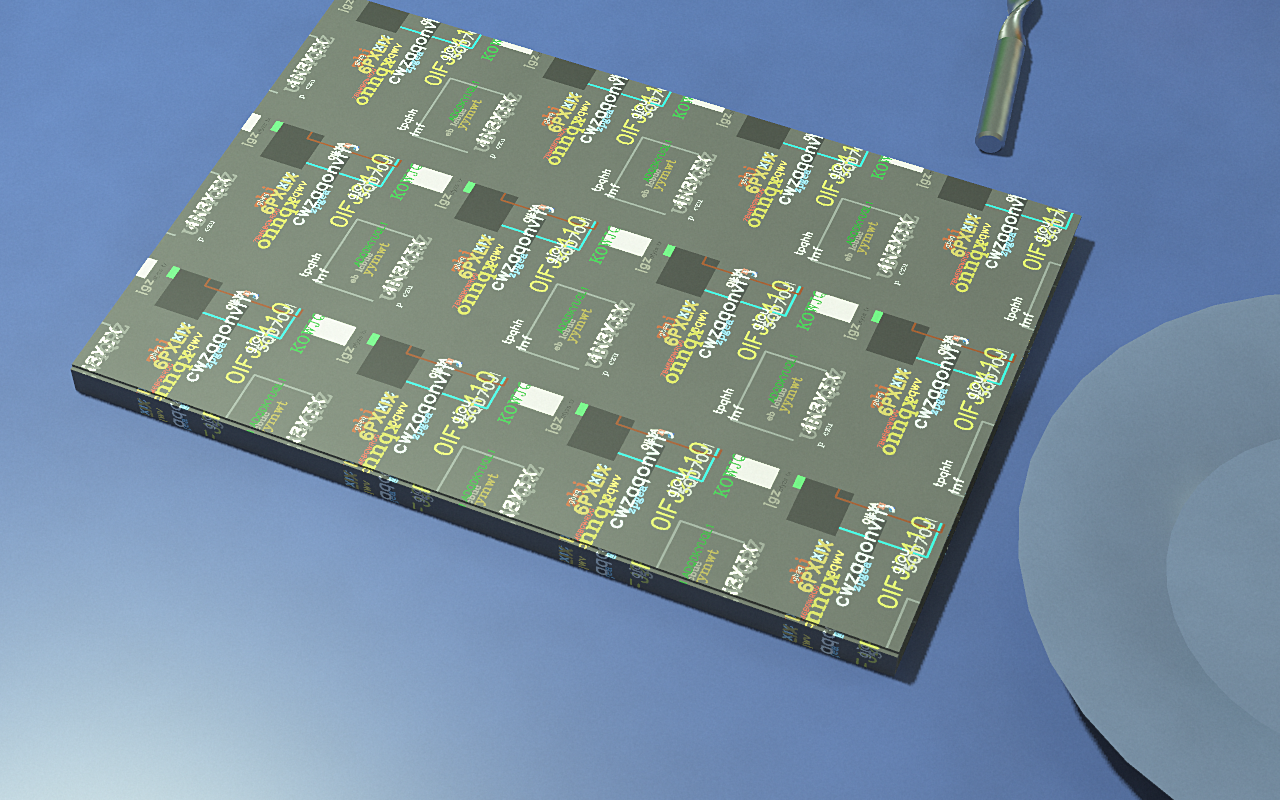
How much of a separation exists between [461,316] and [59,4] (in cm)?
18.5

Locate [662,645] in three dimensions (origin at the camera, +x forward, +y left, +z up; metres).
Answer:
(0.639, -0.006, -0.061)

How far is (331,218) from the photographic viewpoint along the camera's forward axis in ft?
2.34

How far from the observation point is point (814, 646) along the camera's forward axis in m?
0.64

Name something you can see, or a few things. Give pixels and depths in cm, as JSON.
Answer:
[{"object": "book", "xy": [597, 324], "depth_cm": 69.1}]

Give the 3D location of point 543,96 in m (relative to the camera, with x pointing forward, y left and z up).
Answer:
(0.745, 0.028, 0.088)

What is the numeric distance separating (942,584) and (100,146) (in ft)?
0.91

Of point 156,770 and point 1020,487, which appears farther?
point 1020,487

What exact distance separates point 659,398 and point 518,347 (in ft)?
0.14

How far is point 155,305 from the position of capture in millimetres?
693

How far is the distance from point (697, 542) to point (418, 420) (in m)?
0.08

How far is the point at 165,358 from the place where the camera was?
68.2 cm

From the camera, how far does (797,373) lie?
681 millimetres

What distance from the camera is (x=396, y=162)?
2.388 ft

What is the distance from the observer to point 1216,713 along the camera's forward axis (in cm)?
61.8

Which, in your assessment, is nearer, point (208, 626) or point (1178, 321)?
point (208, 626)

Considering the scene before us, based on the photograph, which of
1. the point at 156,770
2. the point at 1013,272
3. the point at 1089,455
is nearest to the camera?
the point at 156,770

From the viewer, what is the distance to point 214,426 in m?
0.67
